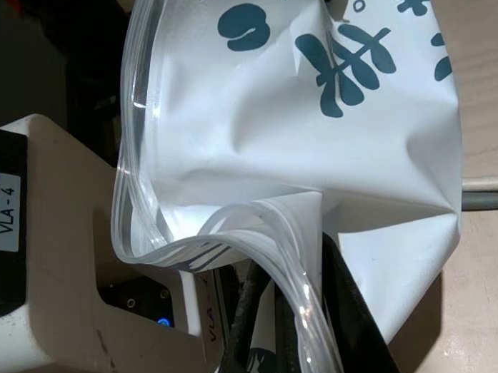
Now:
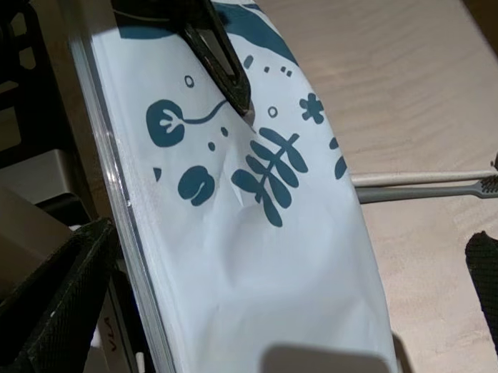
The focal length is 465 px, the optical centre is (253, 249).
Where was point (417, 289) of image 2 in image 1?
out of view
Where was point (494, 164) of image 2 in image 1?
out of view
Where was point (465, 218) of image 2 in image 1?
out of view
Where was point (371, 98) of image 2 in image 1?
out of view
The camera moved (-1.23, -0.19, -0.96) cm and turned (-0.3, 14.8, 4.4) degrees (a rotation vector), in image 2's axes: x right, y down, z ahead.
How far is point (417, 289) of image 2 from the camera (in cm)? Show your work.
Match in image 1: out of view, so can't triangulate
Estimated depth: about 28.3 cm
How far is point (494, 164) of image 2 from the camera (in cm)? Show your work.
Match in image 1: out of view, so can't triangulate
Estimated depth: about 29.1 cm
